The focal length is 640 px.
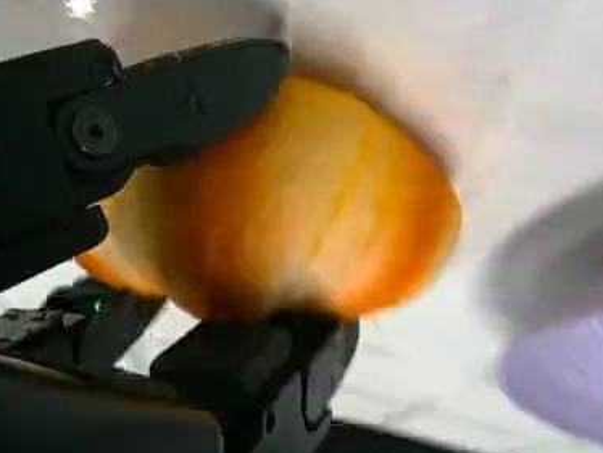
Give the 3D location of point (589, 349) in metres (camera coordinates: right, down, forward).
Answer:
(0.094, 0.041, 0.218)

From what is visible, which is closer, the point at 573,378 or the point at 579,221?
the point at 579,221

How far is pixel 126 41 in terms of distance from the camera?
140mm

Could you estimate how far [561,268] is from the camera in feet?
0.62

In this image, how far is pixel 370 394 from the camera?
0.37 m

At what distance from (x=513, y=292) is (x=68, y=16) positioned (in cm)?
15.5

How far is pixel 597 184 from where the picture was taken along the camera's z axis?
0.496 feet

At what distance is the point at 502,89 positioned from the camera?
131 millimetres

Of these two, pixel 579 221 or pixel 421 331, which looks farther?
pixel 421 331

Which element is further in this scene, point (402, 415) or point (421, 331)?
point (402, 415)

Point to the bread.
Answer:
[284, 216]

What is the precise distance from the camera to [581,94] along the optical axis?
128 mm

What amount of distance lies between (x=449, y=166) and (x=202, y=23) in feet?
0.22

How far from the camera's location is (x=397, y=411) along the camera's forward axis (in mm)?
393

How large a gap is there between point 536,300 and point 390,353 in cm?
9.7

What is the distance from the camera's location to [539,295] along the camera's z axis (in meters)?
0.21

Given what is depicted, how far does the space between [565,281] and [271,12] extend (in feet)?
0.41

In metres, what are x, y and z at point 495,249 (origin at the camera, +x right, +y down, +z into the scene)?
(0.055, 0.007, 0.187)
